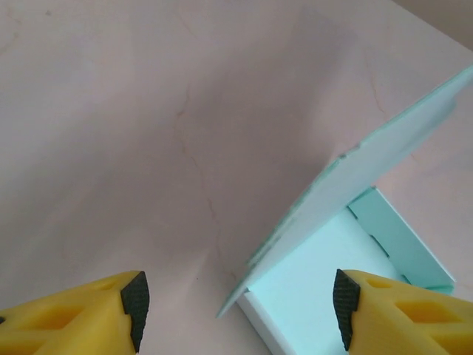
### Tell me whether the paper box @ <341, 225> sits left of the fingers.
No

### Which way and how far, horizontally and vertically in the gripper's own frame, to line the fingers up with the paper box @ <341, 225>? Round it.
Right 0.10 meters, down 0.09 meters

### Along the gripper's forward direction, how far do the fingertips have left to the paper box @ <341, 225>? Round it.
Approximately 0.16 meters

